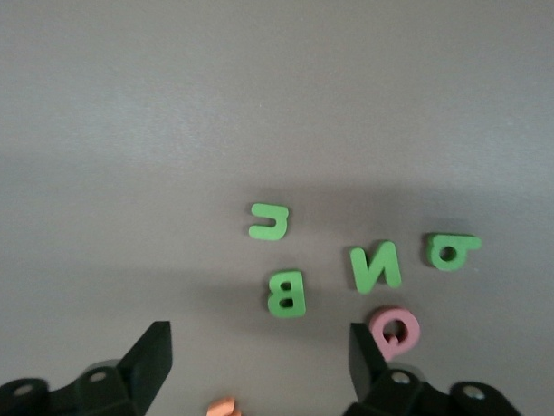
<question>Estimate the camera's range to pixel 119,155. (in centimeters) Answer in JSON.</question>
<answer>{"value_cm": 23.1}</answer>
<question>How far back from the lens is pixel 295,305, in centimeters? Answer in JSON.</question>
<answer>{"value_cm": 23.7}</answer>
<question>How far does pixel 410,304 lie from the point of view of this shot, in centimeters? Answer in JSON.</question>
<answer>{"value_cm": 24.2}</answer>
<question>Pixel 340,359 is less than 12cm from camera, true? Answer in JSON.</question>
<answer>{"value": false}</answer>
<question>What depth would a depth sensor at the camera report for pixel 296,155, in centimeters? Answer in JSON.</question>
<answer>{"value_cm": 23.1}</answer>
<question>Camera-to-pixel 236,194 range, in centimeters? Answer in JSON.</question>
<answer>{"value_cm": 23.4}</answer>
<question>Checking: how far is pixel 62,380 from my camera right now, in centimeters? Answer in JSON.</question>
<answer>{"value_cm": 25.0}</answer>
